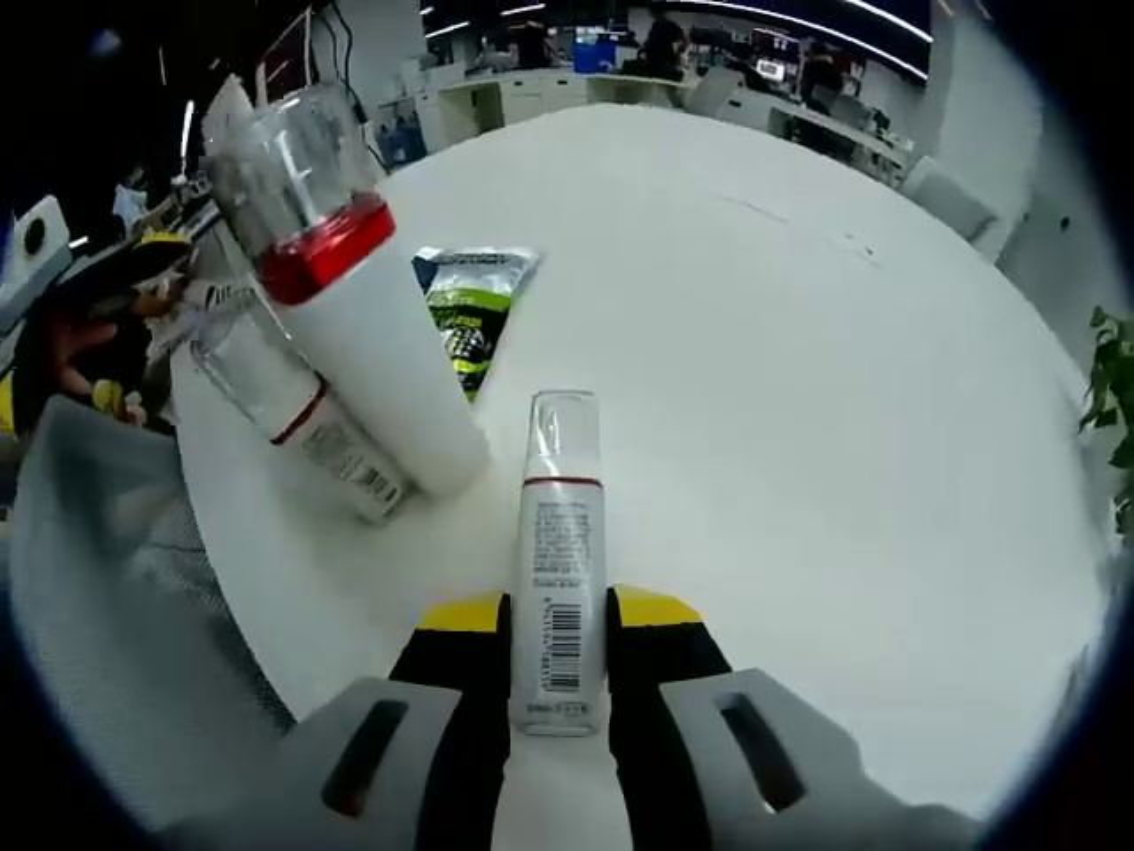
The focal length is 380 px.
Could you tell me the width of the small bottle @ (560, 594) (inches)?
About 1.0 inches
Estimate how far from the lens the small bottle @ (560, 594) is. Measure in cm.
About 10.1 centimetres
